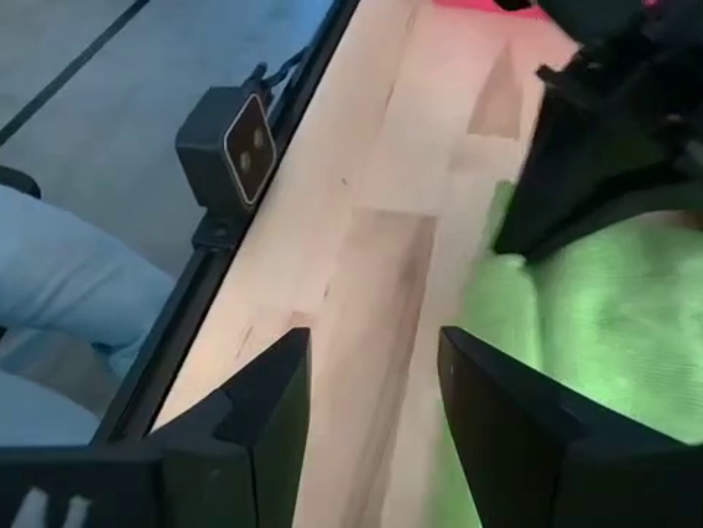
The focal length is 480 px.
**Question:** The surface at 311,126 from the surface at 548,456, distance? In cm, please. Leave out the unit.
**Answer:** 25.0

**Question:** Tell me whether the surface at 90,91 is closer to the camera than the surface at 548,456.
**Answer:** No.

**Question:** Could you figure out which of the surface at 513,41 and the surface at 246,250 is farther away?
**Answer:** surface at 513,41

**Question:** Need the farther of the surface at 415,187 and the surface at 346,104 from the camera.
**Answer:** surface at 346,104

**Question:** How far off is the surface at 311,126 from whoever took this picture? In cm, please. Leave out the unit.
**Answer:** 28.3

